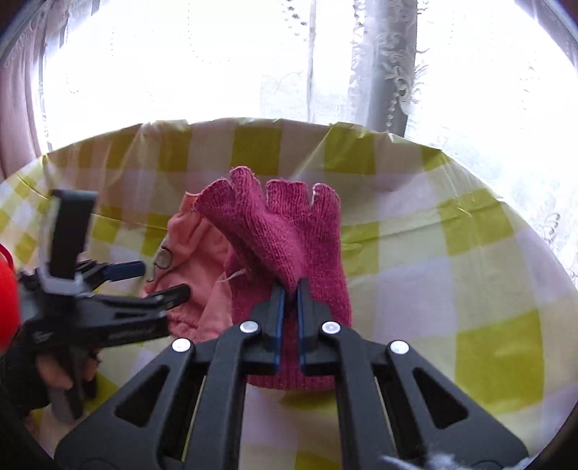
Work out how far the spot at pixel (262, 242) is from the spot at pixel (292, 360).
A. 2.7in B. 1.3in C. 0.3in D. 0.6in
A
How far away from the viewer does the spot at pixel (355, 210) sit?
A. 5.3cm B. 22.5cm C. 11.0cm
B
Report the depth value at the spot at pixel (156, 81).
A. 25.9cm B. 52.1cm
A
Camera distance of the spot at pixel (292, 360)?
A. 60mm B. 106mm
B
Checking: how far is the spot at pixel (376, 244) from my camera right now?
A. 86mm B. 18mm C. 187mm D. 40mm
C
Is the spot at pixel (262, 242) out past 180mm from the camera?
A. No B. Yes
A
